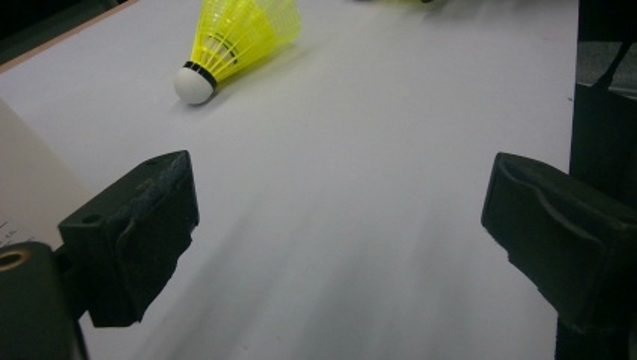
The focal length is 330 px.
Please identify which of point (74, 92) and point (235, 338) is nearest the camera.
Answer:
Point (235, 338) sits closer.
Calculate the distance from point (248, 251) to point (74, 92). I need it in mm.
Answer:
Straight line: 256 millimeters.
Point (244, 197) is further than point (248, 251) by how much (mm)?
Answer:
Approximately 23 millimeters.
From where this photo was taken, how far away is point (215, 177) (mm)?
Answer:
189 millimeters from the camera.
